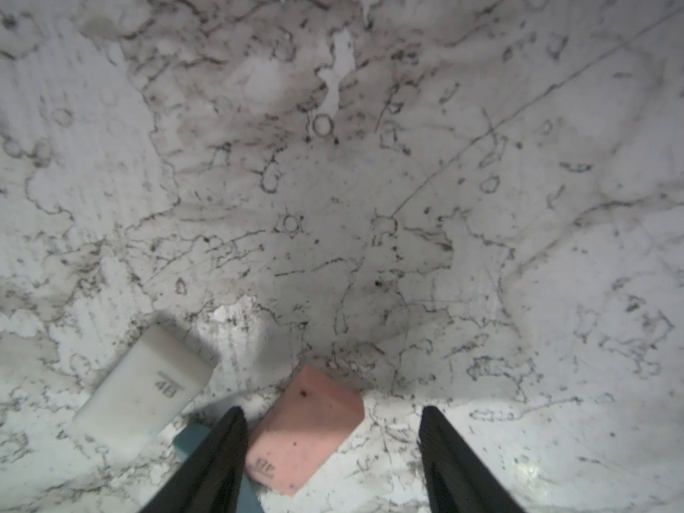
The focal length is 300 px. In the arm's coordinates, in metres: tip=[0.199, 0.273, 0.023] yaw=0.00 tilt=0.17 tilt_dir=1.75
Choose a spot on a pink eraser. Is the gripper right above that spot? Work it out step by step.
Pink eraser: pixel (308, 432)
Going straight down, the gripper lands at: (338, 414)
Error right in the image ≈ -0.011 m
Error up in the image ≈ -0.008 m
Image right, in the arm's axes = (cos(yaw), sin(yaw)) = (cos(0.00), sin(0.00)) = (1.000, 0.000)
Image up, in the arm's axes = (-sin(yaw), cos(yaw)) = (0.000, 1.000)
Move = error right × image right + error up × image up = -0.011 × (1.000, 0.000) + (-0.008) × (0.000, 1.000) = (-0.011, -0.008) m
Target = tip + move = (0.199, 0.273) + (-0.011, -0.008) = (0.188, 0.265) m
Distance to move = √((-0.011)² + (-0.008)²) = 0.014 m
Lined up (within 0.02 m)? 0.014 < 0.02, so yes
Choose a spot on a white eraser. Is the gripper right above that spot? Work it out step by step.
White eraser: pixel (147, 382)
Going straight down, the gripper lands at: (338, 414)
Error right in the image ≈ -0.062 m
Error up in the image ≈ 0.012 m
Image right, in the arm's axes = (cos(yaw), sin(yaw)) = (cos(0.00), sin(0.00)) = (1.000, 0.000)
Image up, in the arm's axes = (-sin(yaw), cos(yaw)) = (0.000, 1.000)
Move = error right × image right + error up × image up = -0.062 × (1.000, 0.000) + 0.012 × (0.000, 1.000) = (-0.062, 0.012) m
Target = tip + move = (0.199, 0.273) + (-0.062, 0.012) = (0.137, 0.285) m
Distance to move = √((-0.062)² + 0.012²) = 0.063 m
Lined up (within 0.02 m)? 0.063 ≥ 0.02, so no
